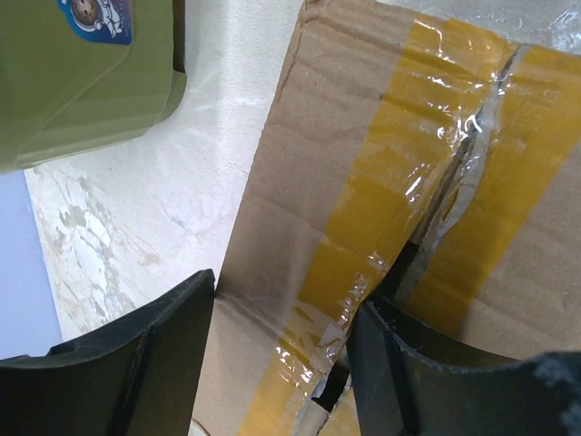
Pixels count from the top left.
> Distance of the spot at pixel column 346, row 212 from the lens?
About 11.8 centimeters.
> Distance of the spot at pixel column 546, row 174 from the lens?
About 9.8 centimeters.
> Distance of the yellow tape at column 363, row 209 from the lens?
About 11.5 centimeters.
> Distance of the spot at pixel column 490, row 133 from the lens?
About 10.2 centimeters.
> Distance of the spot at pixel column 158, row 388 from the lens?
About 8.6 centimeters.
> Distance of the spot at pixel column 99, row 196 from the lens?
About 37.1 centimeters.
